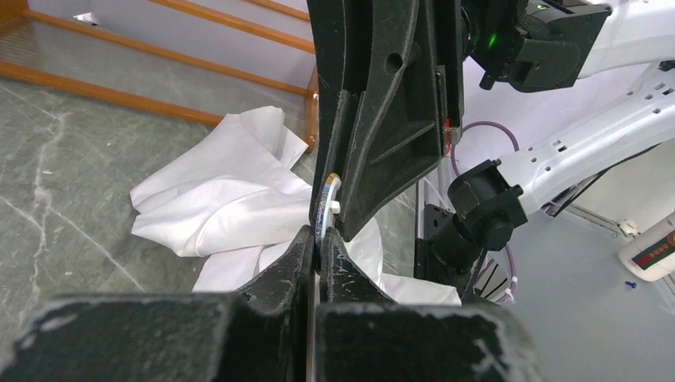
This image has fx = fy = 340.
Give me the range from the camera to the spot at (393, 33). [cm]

14.3 centimetres.

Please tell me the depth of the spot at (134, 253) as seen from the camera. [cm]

34.8 centimetres.

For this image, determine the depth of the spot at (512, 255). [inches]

21.6 inches.

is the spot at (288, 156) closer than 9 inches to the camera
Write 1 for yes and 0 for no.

0

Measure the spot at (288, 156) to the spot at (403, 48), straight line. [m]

0.395 metres.

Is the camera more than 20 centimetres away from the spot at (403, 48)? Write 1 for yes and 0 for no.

0

